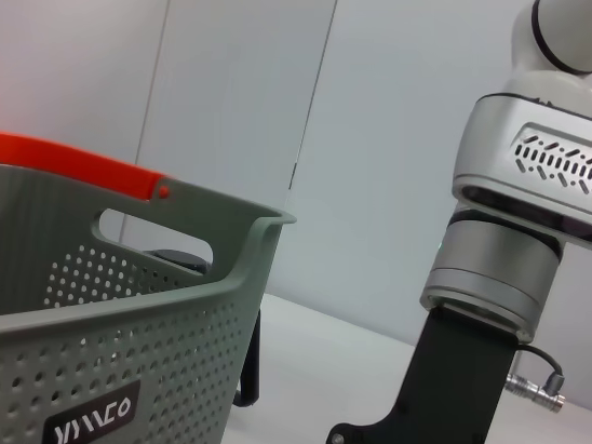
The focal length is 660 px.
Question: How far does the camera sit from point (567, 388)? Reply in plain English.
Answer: In camera coordinates, point (567, 388) has a depth of 33.4 inches.

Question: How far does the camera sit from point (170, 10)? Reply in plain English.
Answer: In camera coordinates, point (170, 10) has a depth of 27.4 inches.

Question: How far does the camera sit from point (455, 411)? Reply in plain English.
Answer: In camera coordinates, point (455, 411) has a depth of 12.7 inches.

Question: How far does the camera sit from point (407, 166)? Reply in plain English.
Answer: In camera coordinates, point (407, 166) has a depth of 36.6 inches.

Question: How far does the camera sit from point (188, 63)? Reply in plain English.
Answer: In camera coordinates, point (188, 63) has a depth of 30.5 inches.

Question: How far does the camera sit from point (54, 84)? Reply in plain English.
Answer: In camera coordinates, point (54, 84) has a depth of 22.1 inches.

